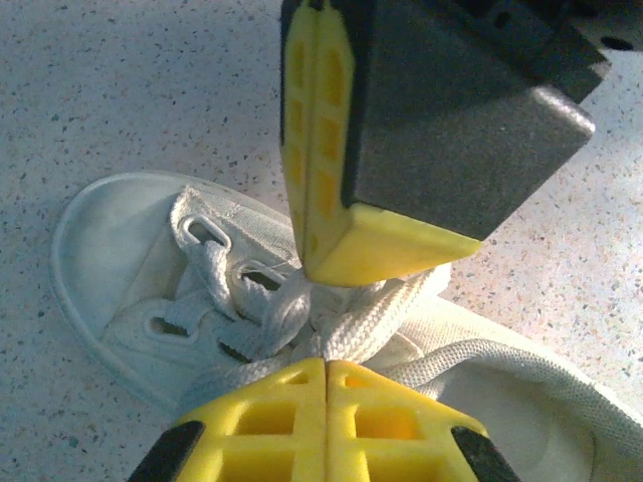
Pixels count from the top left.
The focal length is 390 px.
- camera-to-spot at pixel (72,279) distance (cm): 14.8
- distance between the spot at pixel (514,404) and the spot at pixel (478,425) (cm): 7.7
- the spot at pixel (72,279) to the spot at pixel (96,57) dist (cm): 15.5
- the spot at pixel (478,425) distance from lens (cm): 6.3
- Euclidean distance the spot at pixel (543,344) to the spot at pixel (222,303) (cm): 16.3
